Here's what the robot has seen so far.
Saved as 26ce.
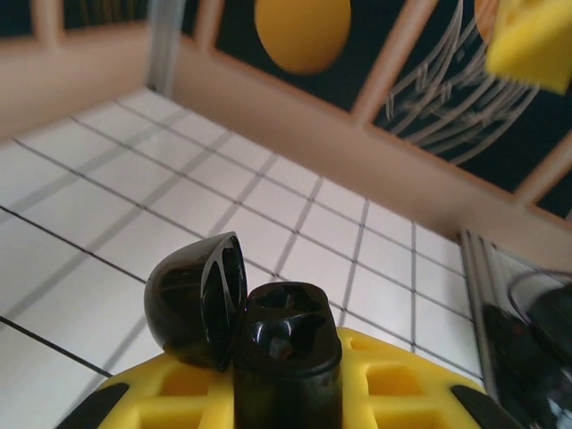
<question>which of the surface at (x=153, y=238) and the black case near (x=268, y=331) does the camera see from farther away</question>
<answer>the surface at (x=153, y=238)</answer>
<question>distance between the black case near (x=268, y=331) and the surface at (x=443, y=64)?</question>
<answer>661 millimetres</answer>
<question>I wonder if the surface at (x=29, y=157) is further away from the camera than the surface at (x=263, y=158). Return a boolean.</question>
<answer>false</answer>
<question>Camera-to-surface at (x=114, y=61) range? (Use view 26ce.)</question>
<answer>639 millimetres</answer>
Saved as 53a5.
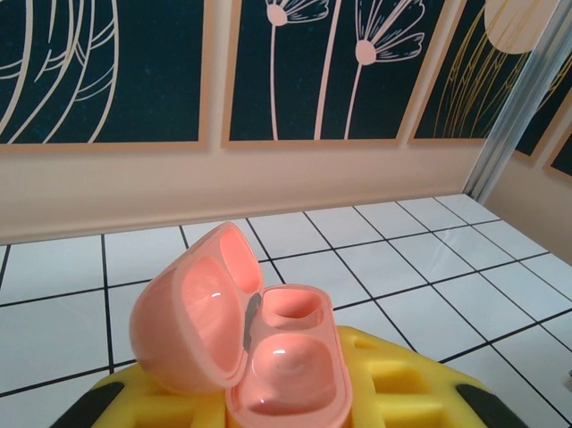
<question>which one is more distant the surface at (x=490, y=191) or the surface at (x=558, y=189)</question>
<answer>the surface at (x=490, y=191)</answer>
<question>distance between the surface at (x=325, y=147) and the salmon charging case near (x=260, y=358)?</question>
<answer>529 millimetres</answer>
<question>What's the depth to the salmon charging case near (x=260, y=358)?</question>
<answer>70 millimetres</answer>
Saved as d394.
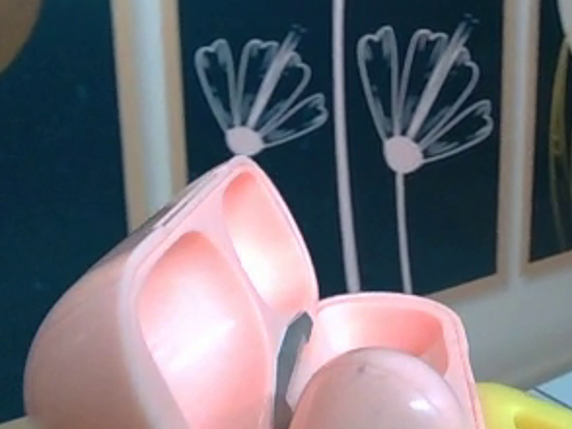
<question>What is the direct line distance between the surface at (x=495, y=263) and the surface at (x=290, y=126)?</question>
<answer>269 millimetres</answer>
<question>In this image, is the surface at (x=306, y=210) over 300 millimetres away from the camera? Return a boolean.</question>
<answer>true</answer>
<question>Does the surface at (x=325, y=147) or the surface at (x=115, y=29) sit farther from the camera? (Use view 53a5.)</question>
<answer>the surface at (x=325, y=147)</answer>
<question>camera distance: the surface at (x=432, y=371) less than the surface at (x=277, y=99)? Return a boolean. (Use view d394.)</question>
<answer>true</answer>
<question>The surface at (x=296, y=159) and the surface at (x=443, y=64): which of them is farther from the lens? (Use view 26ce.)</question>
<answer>the surface at (x=296, y=159)</answer>
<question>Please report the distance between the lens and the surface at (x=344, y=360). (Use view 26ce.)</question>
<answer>72 millimetres</answer>
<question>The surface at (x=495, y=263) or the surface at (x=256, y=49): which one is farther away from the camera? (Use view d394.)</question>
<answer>the surface at (x=495, y=263)</answer>
